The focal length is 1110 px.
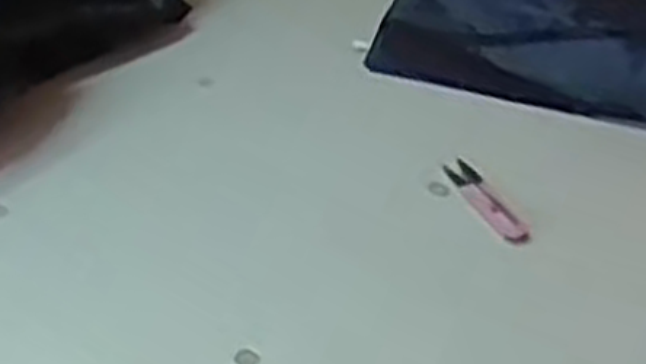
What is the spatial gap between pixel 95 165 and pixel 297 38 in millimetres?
242

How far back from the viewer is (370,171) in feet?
2.832

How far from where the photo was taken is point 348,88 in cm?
95.8

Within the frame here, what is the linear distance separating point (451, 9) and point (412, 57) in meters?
0.077

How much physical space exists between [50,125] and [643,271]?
44.3 cm

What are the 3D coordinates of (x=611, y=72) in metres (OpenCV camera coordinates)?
(0.238, -0.090, 0.981)

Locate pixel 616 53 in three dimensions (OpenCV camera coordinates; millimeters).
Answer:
(243, -107, 989)

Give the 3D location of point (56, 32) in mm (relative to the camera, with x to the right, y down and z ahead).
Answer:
(-210, -118, 865)

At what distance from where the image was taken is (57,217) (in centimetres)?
77.3

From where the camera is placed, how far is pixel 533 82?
0.978 metres

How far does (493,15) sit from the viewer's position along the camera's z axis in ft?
3.367

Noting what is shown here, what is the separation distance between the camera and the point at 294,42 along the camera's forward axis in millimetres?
986

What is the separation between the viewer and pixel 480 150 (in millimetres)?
890

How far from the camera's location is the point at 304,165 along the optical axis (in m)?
0.864

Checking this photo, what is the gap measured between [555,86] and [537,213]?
18.6 centimetres

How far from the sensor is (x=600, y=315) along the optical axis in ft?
2.577

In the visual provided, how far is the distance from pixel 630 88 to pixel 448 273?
277 mm
